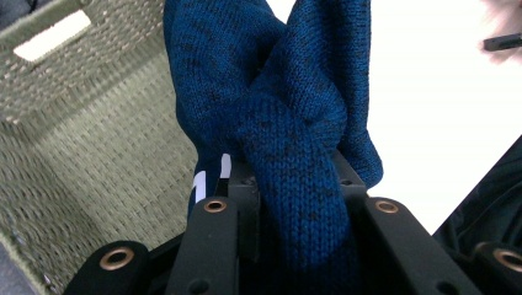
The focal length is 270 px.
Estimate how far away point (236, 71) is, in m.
0.128
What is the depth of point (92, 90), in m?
0.363
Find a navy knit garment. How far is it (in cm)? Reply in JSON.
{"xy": [271, 76], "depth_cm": 11.0}
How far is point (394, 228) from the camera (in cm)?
6.5
